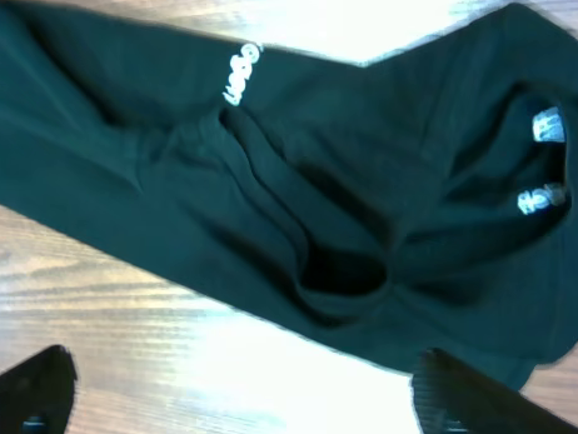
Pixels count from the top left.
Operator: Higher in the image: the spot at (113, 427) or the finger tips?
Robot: the finger tips
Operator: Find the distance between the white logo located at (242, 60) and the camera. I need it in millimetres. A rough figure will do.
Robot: 236
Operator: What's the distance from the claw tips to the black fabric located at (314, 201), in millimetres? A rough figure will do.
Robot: 156
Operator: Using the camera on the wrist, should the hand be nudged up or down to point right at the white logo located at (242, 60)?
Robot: up
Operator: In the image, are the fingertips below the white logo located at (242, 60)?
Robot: yes
